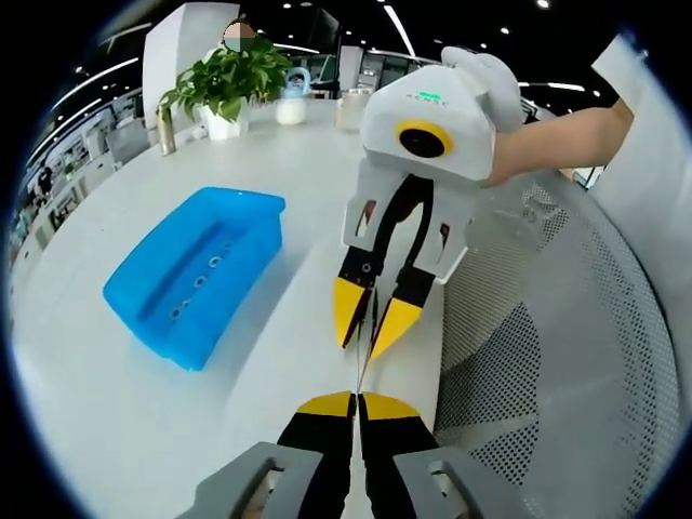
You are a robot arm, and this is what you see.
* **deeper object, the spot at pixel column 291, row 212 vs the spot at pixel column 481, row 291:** The spot at pixel column 291, row 212.
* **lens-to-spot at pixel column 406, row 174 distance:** 0.138 m.
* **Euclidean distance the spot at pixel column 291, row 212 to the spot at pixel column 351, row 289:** 0.173 m.
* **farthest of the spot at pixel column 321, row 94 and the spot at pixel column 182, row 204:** The spot at pixel column 321, row 94.
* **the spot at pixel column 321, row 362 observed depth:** 0.162 m.
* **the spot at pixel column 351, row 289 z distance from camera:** 0.153 m.
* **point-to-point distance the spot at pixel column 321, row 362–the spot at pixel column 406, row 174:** 0.146 m.
